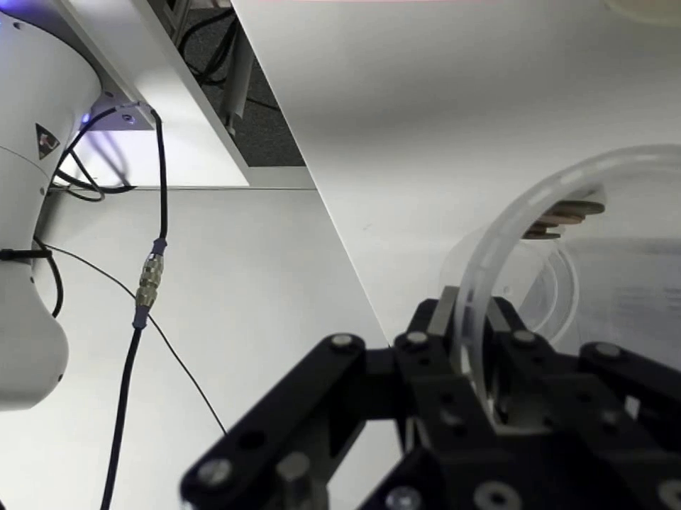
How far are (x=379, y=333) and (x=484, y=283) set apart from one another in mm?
1805

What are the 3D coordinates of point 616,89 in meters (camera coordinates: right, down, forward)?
(0.204, -0.122, 0.348)

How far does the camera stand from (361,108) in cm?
40.0

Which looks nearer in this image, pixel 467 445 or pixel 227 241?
pixel 467 445

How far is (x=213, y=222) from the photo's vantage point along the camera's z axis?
219.3cm

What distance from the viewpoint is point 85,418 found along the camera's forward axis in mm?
1886

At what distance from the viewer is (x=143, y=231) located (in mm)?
2194

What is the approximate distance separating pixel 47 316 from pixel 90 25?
1.051ft

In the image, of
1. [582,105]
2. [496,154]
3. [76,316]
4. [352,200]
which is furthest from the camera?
[76,316]

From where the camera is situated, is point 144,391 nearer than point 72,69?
No

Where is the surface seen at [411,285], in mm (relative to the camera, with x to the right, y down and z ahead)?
(121, 52, 810)

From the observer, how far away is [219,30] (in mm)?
1073

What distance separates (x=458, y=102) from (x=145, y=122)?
0.477 m

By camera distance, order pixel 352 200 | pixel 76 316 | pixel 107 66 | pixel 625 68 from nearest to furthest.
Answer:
pixel 625 68 < pixel 352 200 < pixel 107 66 < pixel 76 316

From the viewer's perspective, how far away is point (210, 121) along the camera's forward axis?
2.291 feet

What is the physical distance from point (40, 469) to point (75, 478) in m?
0.141

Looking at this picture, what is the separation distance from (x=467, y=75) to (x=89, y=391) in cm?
200.6

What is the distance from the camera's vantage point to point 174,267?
2.112m

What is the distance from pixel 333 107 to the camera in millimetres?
401

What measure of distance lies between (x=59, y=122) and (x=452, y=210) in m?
0.452

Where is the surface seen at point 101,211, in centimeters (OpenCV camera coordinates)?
(-107.5, -19.8, 225.3)

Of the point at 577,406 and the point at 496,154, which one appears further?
the point at 496,154

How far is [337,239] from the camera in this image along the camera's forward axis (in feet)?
6.918
